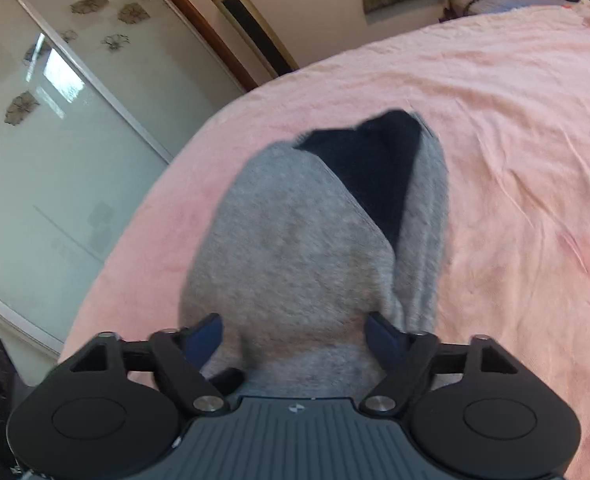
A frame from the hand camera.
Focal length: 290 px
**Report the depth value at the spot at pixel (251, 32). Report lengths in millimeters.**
approximately 1020 millimeters

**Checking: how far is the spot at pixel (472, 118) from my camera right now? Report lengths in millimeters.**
approximately 220 millimeters

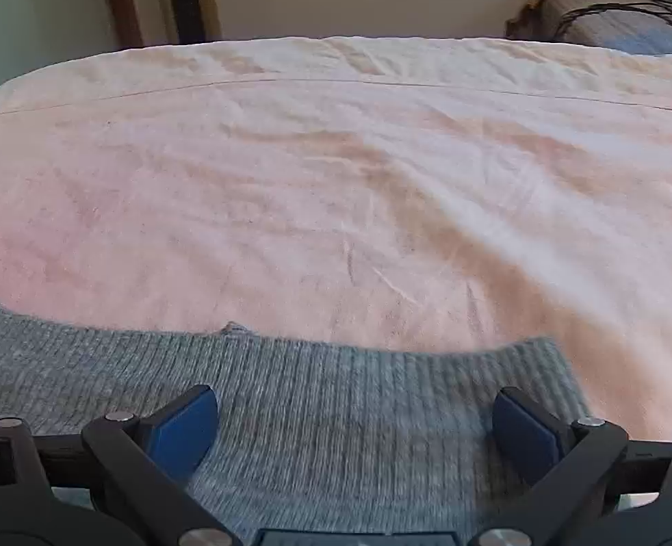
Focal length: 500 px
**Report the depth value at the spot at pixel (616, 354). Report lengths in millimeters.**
approximately 161 millimeters

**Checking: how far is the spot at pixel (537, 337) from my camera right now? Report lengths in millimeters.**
approximately 174 millimeters

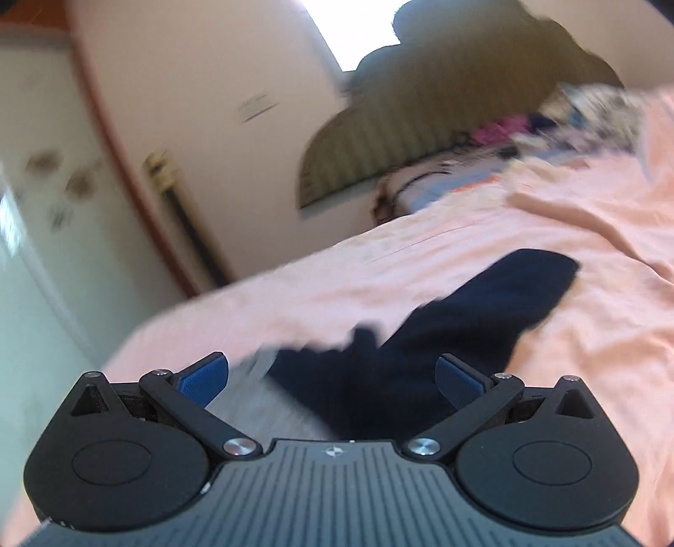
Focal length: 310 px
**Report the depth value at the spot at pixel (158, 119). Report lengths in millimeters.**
approximately 1235 millimeters

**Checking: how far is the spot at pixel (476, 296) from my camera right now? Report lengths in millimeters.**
approximately 280 millimeters

